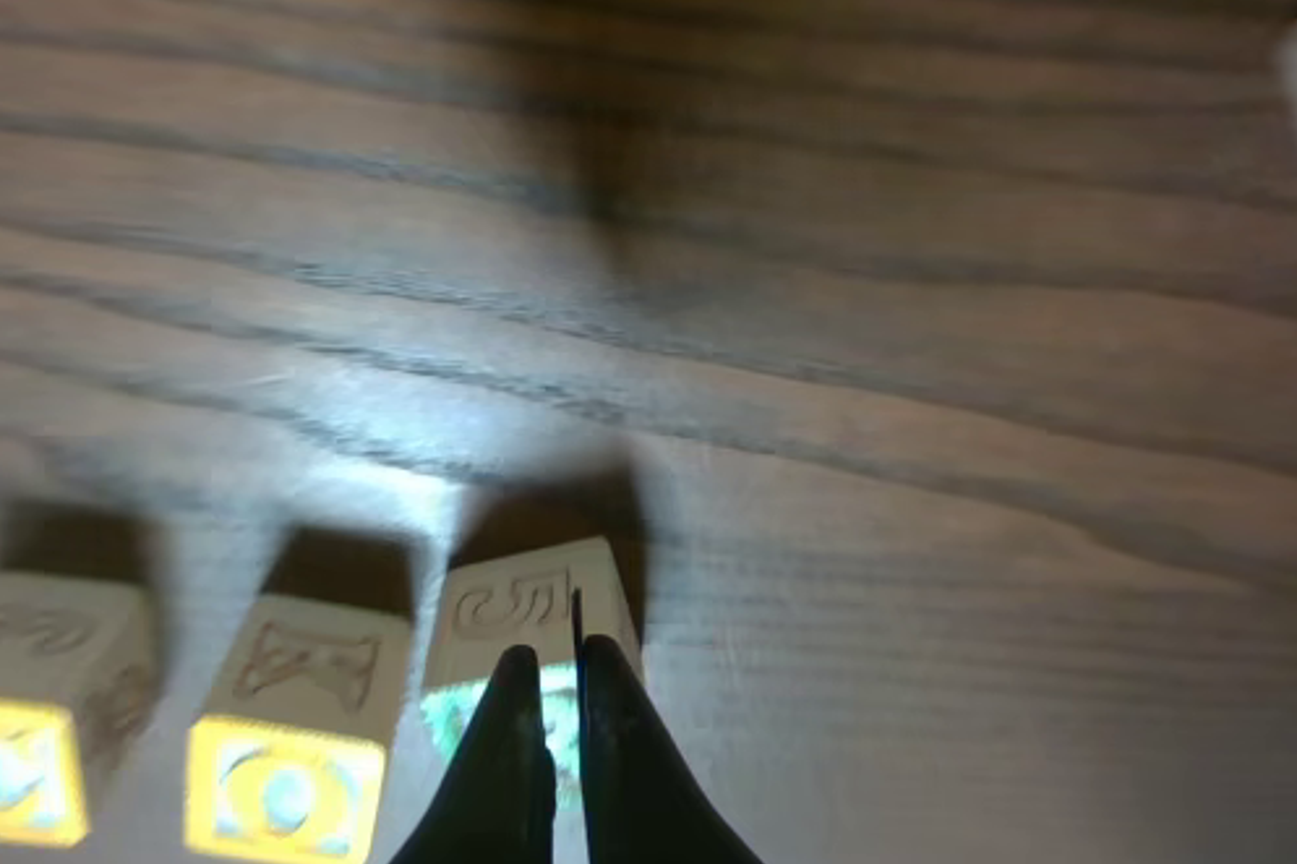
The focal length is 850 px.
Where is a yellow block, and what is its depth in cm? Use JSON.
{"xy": [280, 781], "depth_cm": 13.1}
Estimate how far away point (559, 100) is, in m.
0.12
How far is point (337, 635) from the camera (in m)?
0.15
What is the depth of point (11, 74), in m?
0.12
